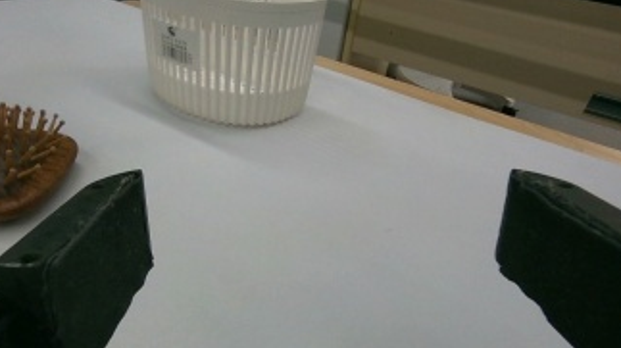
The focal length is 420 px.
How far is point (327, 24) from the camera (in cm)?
154.4
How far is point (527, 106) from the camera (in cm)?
134.5
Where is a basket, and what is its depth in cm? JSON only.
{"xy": [233, 20], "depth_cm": 28.7}
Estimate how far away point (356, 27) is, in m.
1.510
